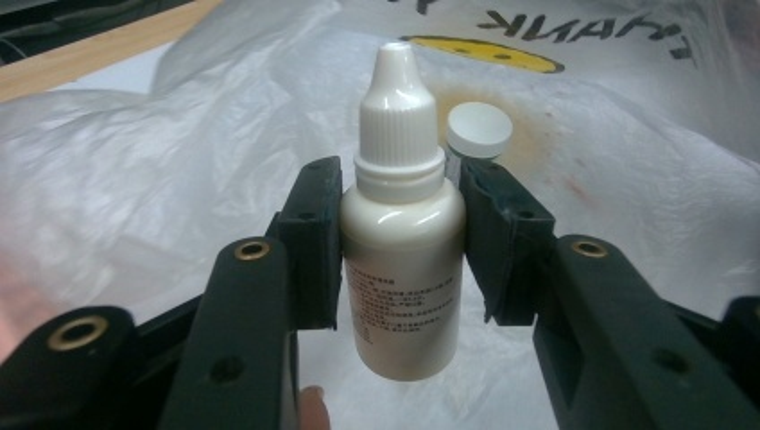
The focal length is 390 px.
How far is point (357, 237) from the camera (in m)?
0.095
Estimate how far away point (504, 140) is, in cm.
23.1
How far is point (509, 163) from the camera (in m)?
0.294
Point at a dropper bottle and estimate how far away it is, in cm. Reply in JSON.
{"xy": [402, 224], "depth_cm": 9.2}
